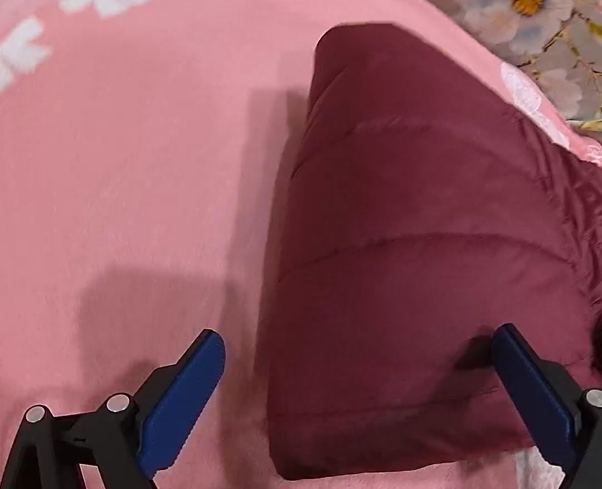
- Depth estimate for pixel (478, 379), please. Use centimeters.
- 11.0 centimeters
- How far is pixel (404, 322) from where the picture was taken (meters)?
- 0.121 meters
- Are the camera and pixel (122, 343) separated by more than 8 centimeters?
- Yes
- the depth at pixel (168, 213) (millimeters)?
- 201 millimeters
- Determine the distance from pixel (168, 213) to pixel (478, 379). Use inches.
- 7.4 inches
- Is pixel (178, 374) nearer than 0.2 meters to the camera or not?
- Yes
